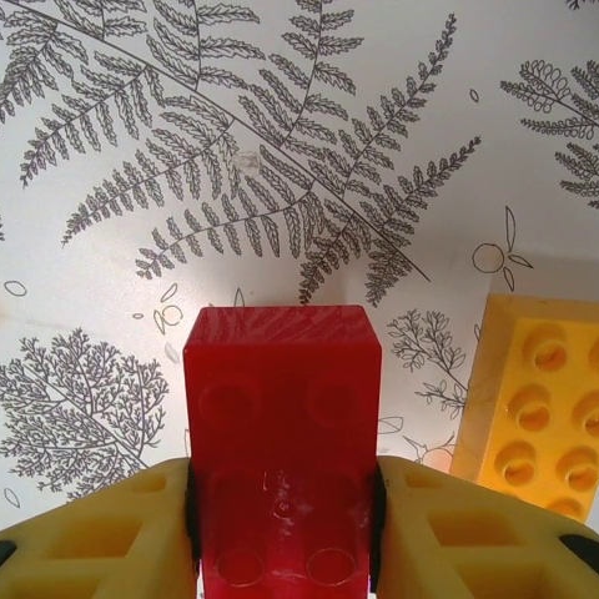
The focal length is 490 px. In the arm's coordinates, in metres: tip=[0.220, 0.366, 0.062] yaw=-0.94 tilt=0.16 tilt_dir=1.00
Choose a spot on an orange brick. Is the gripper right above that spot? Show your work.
Orange brick: pixel (549, 399)
Spot straight below the gripper: (284, 484)
Error right in the picture: about 0.063 m
Error up in the picture: about 0.002 m
Picture right, in the arm's axes = (cos(yaw), sin(yaw)) = (cos(-0.94), sin(-0.94)) = (0.590, -0.808)
Picture up, in the arm's axes = (-sin(yaw), cos(yaw)) = (0.808, 0.590)
Move = error right * picture right + error up * picture up = 0.063 * (0.590, -0.808) + 0.002 * (0.808, 0.590) = (0.039, -0.050) m
Target = tip + move = (0.220, 0.366) + (0.039, -0.050) = (0.259, 0.316) m
Length of the move = sqrt(0.039^2 + (-0.050)^2) = 0.063 m
Lined up (within 0.02 m)? 0.063 >= 0.02, so no
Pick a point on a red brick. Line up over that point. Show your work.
Red brick: pixel (281, 387)
Spot straight below the gripper: (284, 484)
Error right in the picture: about 0.000 m
Error up in the picture: about 0.022 m
Picture right, in the arm's axes = (cos(yaw), sin(yaw)) = (cos(-0.94), sin(-0.94)) = (0.590, -0.808)
Picture up, in the arm's axes = (-sin(yaw), cos(yaw)) = (0.808, 0.590)
Move = error right * picture right + error up * picture up = 0.000 * (0.590, -0.808) + 0.022 * (0.808, 0.590) = (0.018, 0.013) m
Target = tip + move = (0.220, 0.366) + (0.018, 0.013) = (0.238, 0.379) m
Length of the move = sqrt(0.018^2 + 0.013^2) = 0.022 m
Lined up before the move (within 0.02 m)? 0.022 >= 0.02, so no
